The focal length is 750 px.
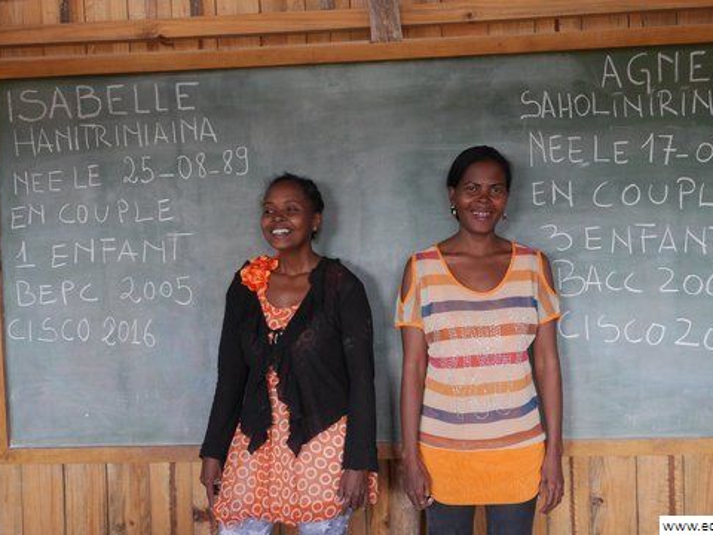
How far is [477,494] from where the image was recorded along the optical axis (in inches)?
84.4

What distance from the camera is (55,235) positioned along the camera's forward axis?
2.72 m

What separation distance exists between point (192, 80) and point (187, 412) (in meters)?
1.18

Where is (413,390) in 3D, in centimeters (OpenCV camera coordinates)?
(17, 36, 222)

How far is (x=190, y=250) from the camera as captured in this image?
8.78 ft

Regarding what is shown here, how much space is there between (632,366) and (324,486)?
1156mm

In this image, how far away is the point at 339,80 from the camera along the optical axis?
2622 millimetres

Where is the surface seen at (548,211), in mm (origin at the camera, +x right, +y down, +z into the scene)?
(656, -190, 2565)

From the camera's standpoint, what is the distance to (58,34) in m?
2.70

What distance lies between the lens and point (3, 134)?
8.97ft

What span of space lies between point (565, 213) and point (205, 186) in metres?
1.25

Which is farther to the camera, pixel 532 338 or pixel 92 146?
pixel 92 146

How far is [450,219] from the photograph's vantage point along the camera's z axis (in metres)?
2.59

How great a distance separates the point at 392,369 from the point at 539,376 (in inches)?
22.4

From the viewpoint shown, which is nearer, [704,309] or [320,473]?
[320,473]

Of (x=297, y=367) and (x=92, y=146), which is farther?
(x=92, y=146)

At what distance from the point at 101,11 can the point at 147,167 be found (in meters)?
0.60

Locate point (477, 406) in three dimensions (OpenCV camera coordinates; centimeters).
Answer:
(35, 40, 217)

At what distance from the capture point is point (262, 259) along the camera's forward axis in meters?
2.35

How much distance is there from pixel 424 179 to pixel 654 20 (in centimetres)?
95

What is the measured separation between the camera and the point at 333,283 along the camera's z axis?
2263 millimetres
